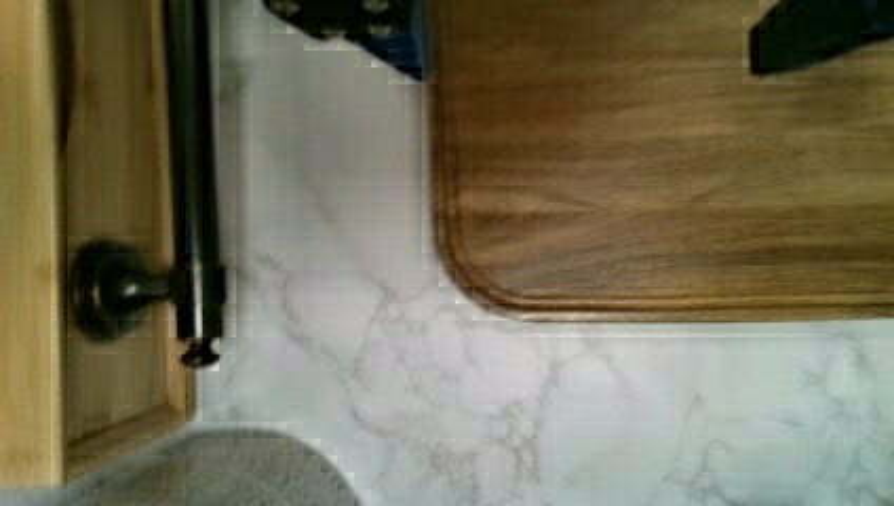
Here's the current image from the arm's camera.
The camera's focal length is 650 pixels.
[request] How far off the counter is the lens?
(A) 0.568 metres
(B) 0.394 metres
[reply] (B) 0.394 metres
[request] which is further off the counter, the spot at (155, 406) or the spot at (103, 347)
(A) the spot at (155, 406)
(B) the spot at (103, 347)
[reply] (B) the spot at (103, 347)
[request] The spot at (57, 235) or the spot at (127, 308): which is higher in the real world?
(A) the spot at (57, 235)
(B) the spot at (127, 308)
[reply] (A) the spot at (57, 235)
